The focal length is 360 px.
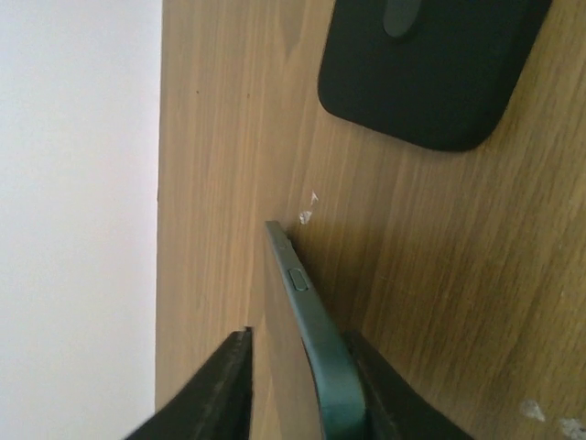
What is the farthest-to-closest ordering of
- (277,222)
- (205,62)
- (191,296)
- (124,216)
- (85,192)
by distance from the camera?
(124,216) > (85,192) > (191,296) > (205,62) > (277,222)

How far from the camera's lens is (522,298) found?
0.100 meters

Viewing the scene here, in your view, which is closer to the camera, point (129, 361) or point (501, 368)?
point (501, 368)

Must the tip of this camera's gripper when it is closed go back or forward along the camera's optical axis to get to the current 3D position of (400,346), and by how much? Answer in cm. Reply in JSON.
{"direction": "forward", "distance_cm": 4.2}

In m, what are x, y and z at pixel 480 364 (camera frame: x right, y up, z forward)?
(0.059, -0.044, 0.111)

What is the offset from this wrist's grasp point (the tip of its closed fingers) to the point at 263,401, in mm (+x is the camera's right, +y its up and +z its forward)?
(-6, 0, -26)

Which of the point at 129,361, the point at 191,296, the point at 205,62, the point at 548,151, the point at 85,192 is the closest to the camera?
the point at 548,151

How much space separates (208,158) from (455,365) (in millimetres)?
218

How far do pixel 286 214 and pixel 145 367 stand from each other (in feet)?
1.315

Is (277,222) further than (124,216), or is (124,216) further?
(124,216)

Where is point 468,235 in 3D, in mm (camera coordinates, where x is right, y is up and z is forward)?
(55, -4, 112)

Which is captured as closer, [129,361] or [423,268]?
[423,268]

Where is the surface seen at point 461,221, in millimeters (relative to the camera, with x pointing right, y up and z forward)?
(54, 1, 114)

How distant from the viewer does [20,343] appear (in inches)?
15.26

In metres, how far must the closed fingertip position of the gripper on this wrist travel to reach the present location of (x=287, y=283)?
0.022

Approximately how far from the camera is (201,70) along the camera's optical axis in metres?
0.273

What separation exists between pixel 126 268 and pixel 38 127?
176mm

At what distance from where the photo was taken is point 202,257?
0.296 metres

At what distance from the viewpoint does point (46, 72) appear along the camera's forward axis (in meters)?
0.332

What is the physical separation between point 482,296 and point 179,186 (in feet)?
0.929

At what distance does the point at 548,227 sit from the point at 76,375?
0.508 meters

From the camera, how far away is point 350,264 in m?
0.156

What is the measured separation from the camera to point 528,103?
9.6 cm

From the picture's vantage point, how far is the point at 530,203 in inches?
3.82

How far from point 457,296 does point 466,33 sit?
0.258 ft

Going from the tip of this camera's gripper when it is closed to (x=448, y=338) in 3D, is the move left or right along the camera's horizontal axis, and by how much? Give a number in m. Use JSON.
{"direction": "right", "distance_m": 0.052}

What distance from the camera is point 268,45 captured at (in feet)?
0.645
